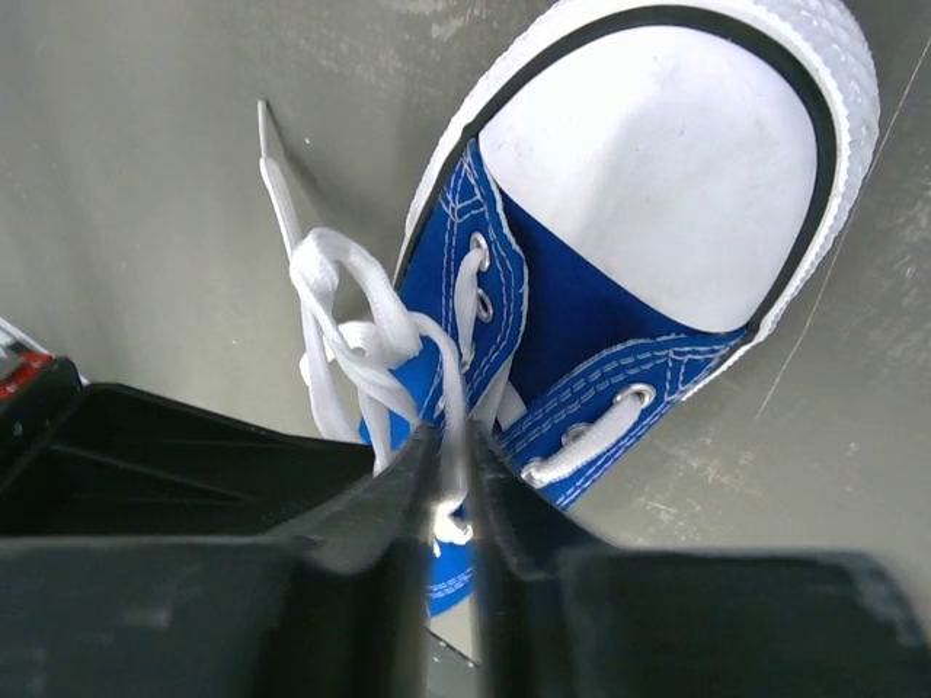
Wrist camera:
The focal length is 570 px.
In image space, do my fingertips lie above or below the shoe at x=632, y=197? Below.
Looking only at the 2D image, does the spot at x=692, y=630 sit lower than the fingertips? Yes.
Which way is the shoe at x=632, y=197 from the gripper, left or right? Right.
